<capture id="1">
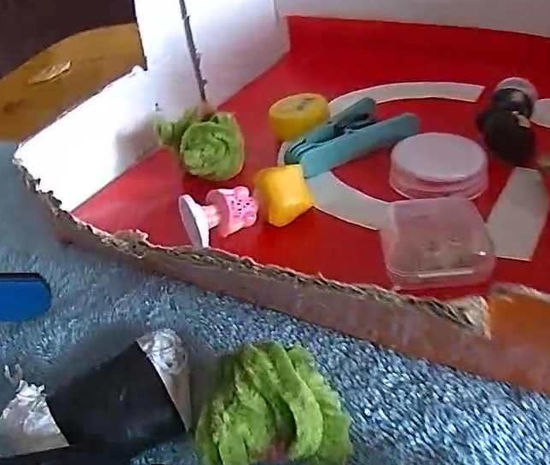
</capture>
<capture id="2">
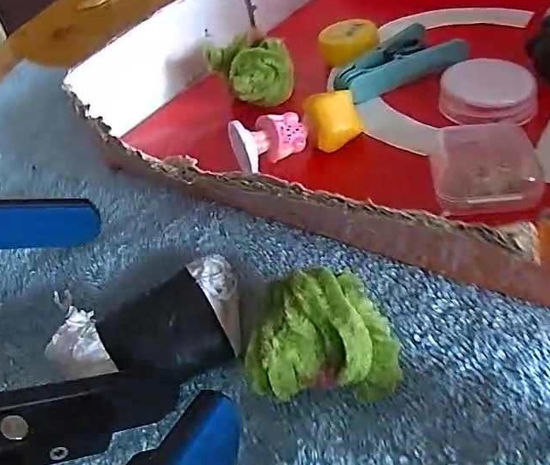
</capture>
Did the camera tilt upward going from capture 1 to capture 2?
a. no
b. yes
a
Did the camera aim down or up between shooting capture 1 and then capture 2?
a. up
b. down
b
